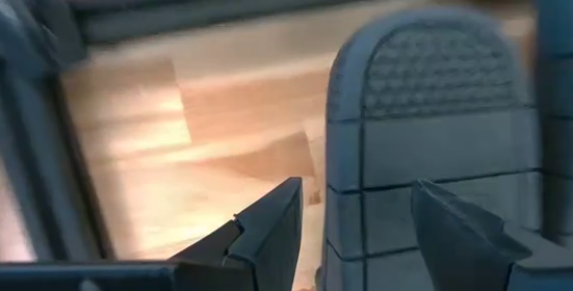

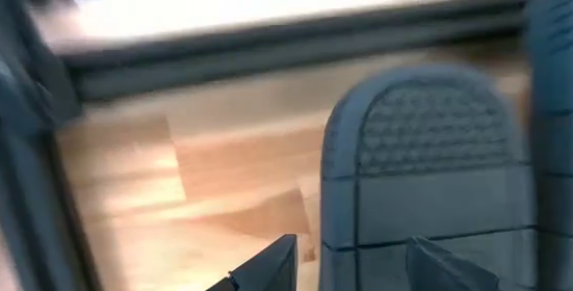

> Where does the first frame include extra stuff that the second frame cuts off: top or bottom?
bottom
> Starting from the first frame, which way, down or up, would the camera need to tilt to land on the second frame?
up
